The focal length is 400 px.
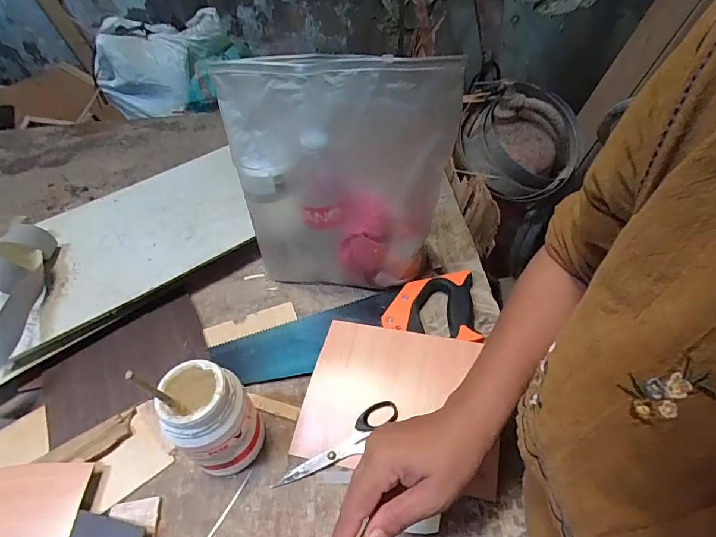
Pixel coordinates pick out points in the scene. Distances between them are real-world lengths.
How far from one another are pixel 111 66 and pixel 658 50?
144.1 cm

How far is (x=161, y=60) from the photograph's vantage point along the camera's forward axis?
114.9cm

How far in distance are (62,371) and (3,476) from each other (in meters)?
0.129

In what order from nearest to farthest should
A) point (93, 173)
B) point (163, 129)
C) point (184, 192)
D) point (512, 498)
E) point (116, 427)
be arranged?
point (512, 498) → point (116, 427) → point (184, 192) → point (93, 173) → point (163, 129)

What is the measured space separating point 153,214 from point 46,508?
16.45 inches

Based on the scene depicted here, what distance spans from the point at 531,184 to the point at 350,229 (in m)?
0.564

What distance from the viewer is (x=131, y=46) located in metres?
1.097

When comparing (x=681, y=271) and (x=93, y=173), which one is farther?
(x=93, y=173)

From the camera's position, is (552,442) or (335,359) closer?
(552,442)

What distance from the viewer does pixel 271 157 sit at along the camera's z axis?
466 millimetres

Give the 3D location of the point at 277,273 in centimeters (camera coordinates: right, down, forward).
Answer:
(-11.8, 0.8, 59.0)

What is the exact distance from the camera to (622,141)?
0.779 feet

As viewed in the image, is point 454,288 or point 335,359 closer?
point 335,359

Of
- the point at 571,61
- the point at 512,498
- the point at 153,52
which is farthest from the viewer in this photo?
the point at 571,61

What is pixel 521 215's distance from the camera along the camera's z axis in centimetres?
98.0

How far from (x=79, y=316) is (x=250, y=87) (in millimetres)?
374

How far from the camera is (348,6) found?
1.392 meters

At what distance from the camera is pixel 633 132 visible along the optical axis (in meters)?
0.230

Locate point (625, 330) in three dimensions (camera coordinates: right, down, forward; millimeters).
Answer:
(144, 33, 215)

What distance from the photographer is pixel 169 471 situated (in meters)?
0.444

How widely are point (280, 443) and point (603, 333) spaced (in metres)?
0.365

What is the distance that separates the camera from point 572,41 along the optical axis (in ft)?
4.373

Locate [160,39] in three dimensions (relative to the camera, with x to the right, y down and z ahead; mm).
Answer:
(-566, -657, 1157)
